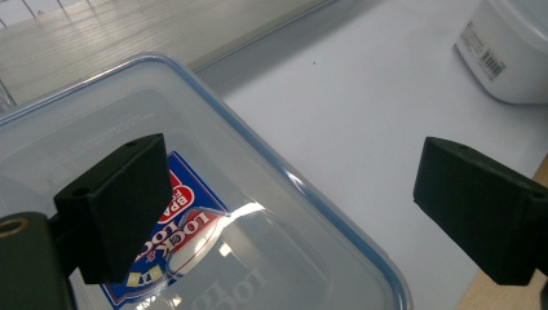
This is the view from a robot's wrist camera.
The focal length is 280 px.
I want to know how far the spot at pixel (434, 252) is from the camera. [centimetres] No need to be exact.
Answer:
18
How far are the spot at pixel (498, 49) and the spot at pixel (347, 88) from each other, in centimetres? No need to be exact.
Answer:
14
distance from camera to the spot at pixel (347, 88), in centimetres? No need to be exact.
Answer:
26
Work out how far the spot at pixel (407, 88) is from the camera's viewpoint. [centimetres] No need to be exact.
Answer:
26
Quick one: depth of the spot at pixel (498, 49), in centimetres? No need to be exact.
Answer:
25
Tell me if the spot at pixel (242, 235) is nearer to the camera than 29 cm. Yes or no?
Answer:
Yes.
